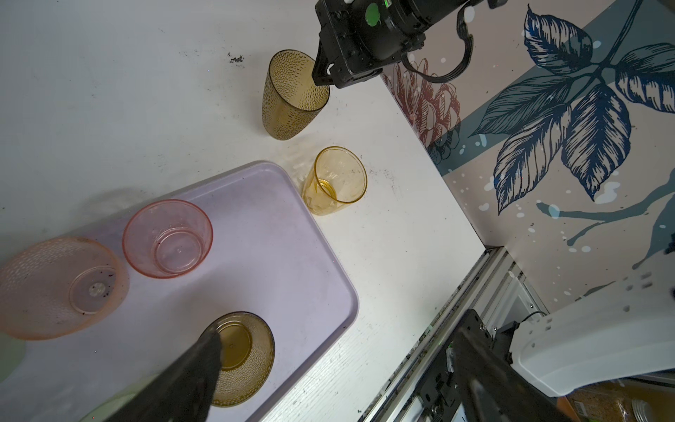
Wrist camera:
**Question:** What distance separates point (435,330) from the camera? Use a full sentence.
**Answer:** From the viewpoint of this photo, point (435,330) is 43.6 cm away.

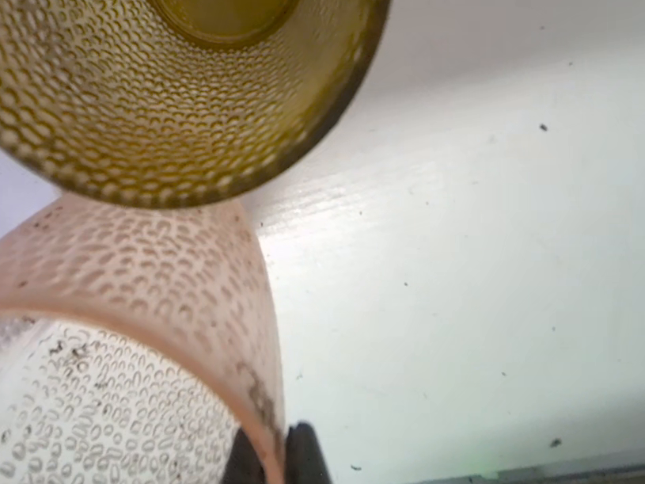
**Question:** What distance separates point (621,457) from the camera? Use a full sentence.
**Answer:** From the viewpoint of this photo, point (621,457) is 21.9 cm away.

